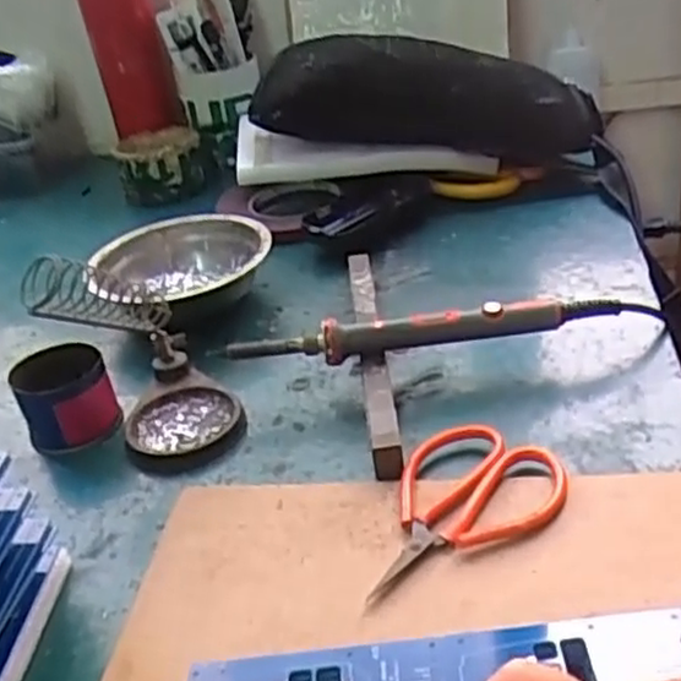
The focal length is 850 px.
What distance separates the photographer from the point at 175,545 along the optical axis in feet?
1.331

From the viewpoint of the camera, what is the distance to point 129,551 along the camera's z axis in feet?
1.341

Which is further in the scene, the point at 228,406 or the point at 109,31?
the point at 109,31

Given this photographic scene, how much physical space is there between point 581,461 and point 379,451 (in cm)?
10.1

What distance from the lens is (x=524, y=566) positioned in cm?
36.3

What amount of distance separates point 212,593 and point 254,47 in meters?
0.534

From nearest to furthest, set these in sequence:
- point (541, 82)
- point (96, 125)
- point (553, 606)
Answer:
point (553, 606) < point (541, 82) < point (96, 125)

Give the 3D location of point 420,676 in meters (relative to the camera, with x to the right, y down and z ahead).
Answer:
(0.029, 0.121, 0.301)

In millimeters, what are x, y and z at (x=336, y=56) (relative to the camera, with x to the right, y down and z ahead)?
(-3, -207, 631)

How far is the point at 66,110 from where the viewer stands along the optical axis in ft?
2.857

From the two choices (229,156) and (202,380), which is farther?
(229,156)

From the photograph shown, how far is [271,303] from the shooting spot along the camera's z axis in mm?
595

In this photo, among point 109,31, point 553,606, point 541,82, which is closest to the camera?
point 553,606

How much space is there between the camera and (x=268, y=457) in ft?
1.493

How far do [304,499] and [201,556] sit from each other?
5.7 cm

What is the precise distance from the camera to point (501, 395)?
1.588ft

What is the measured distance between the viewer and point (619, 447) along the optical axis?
419 mm

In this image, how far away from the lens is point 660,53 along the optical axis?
714 mm

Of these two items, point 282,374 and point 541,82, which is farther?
point 541,82

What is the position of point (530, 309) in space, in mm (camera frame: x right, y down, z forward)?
(106, -17, 471)

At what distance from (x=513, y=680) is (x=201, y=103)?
62.1cm

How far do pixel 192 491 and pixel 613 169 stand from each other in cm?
40.3

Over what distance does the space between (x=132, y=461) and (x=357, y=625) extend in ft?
0.567
